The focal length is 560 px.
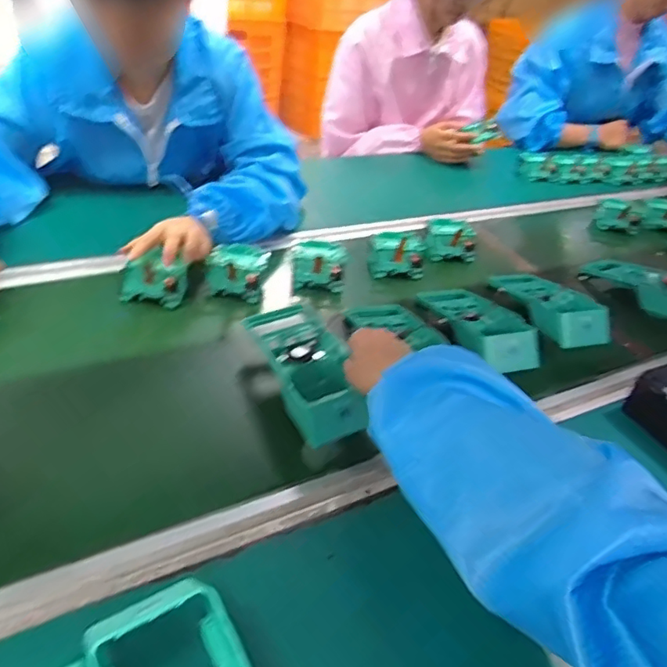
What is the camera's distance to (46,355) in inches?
25.50

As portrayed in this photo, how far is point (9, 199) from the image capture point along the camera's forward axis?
0.762m

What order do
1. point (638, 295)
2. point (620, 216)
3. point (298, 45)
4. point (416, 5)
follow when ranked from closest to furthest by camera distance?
point (638, 295), point (620, 216), point (416, 5), point (298, 45)

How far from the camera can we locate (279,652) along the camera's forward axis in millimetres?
414

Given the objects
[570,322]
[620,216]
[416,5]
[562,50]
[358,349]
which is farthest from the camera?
[562,50]

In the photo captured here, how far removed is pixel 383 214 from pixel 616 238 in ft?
1.595

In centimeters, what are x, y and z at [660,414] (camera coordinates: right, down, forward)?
(36.0, 8.9, 61.6)

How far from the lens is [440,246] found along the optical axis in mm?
901

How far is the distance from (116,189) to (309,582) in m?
0.720

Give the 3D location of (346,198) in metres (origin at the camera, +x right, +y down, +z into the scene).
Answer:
(0.030, -0.308, 1.276)

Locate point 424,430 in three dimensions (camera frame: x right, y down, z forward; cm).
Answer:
(7.1, 7.6, 43.7)

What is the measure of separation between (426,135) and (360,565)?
3.271 ft

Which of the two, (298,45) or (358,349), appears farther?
(298,45)

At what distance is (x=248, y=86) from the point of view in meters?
0.883

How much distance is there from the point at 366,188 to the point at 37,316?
2.634 feet

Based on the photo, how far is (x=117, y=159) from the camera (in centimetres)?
88.5

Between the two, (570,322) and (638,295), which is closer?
(570,322)

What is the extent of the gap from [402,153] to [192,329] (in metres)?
0.747

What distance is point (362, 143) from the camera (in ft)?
4.166

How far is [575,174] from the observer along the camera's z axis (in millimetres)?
1216

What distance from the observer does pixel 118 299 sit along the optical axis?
2.298ft

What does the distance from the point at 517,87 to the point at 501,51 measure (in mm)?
1137

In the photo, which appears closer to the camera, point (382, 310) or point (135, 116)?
point (382, 310)
